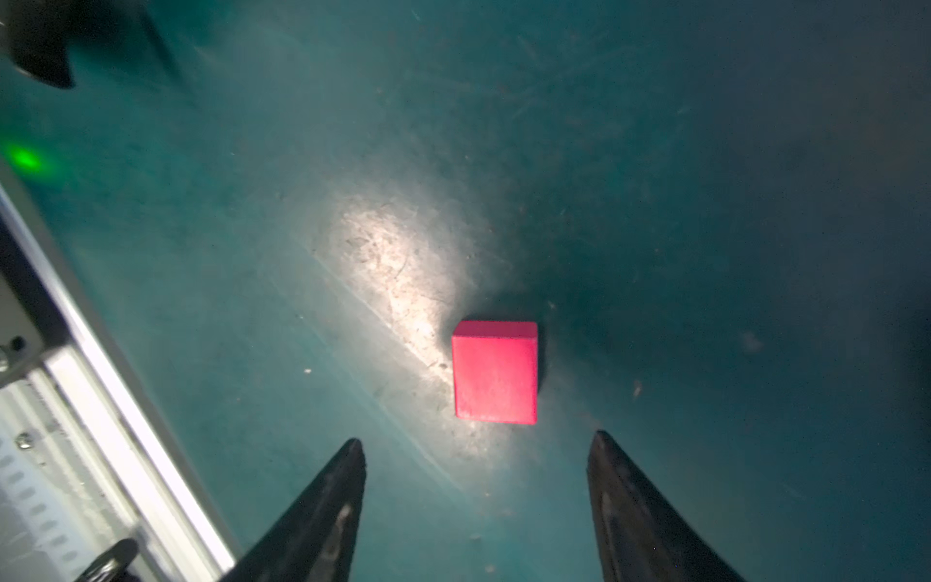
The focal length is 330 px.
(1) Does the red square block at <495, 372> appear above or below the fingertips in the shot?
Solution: above
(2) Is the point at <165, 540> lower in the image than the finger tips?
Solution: yes
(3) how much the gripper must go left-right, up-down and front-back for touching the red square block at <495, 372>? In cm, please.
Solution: 1.1 cm right, 0.6 cm up and 2.5 cm forward
